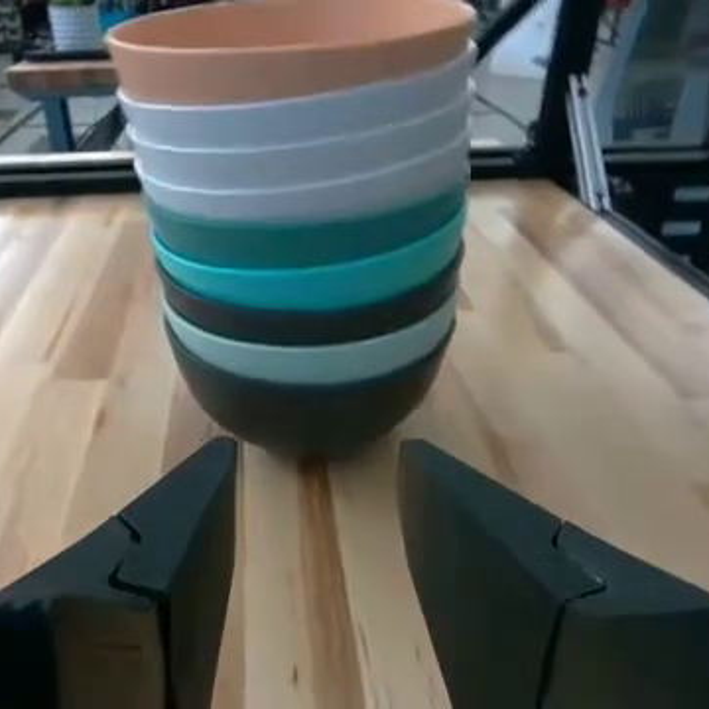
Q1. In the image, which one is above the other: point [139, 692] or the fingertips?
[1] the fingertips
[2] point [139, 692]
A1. [1] the fingertips

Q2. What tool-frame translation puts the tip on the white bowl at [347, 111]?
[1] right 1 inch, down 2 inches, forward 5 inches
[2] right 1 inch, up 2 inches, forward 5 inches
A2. [2] right 1 inch, up 2 inches, forward 5 inches

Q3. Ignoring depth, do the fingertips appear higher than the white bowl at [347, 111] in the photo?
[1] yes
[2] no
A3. [2] no

